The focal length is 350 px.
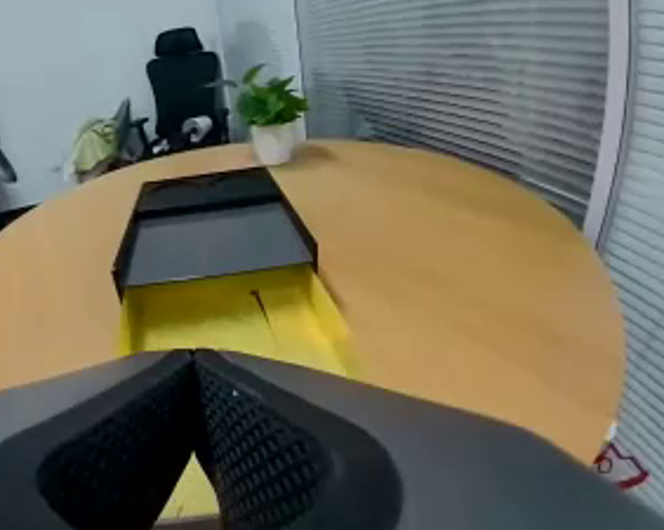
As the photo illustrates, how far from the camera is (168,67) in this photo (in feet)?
6.26

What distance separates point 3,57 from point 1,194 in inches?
41.12

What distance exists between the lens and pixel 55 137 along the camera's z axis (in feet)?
6.08

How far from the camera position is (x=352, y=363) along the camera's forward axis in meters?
0.31

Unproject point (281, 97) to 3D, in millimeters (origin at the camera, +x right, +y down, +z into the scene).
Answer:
(-91, -348, 697)

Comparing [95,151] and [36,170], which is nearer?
[95,151]

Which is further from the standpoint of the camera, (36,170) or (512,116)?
(36,170)

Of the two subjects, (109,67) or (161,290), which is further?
(109,67)

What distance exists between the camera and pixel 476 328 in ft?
1.26

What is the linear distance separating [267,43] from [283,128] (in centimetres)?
101.0

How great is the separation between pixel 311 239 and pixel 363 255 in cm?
12.8

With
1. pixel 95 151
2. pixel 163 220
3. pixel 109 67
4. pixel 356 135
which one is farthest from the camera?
pixel 109 67

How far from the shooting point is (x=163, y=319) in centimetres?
34.5

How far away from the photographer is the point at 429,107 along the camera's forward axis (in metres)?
0.87

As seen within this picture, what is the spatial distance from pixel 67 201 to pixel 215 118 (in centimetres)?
173.2

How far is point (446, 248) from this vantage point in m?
0.51

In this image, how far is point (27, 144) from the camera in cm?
176.4

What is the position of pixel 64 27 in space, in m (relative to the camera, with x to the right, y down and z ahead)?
(-1.664, -1.522, 1.502)

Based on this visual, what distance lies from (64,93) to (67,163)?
63.1 centimetres

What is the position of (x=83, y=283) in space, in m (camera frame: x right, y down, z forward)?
(-0.317, 0.042, 0.398)

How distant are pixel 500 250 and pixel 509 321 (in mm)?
138

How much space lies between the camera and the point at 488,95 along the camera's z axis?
28.46 inches

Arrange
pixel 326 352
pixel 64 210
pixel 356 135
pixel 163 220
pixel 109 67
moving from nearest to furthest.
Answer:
1. pixel 326 352
2. pixel 163 220
3. pixel 64 210
4. pixel 356 135
5. pixel 109 67
